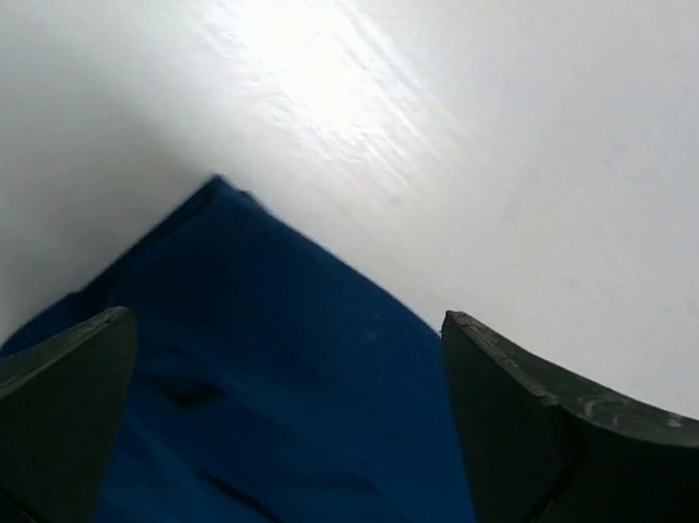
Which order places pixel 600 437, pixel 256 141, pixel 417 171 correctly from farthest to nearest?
pixel 417 171 > pixel 256 141 > pixel 600 437

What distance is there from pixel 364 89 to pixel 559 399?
195 mm

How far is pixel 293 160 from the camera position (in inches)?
9.97

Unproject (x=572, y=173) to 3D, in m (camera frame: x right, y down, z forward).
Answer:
(0.117, -0.047, 0.296)

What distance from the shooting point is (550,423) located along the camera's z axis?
0.084 meters

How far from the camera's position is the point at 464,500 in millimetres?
322

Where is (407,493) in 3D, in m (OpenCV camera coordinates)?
(0.033, 0.132, 0.314)

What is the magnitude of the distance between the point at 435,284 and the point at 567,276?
80mm

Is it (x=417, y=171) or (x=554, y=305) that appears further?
(x=554, y=305)

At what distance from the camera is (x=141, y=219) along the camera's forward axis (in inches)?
9.53

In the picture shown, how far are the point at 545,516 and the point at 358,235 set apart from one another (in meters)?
0.196

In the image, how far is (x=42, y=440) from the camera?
0.094 m

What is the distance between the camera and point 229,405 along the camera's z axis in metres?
0.274

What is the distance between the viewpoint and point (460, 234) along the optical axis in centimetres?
28.9

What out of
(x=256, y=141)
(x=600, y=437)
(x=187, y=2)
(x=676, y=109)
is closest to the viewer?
(x=600, y=437)

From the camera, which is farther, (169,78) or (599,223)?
(599,223)

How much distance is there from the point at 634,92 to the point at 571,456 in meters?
0.269

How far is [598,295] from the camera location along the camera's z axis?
326 mm

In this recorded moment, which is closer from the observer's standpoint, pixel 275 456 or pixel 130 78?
pixel 130 78

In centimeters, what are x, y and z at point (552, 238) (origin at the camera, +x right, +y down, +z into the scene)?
(10.9, -1.2, 30.5)

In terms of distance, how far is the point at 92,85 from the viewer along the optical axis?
0.722 ft

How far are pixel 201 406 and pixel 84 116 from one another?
0.483 ft
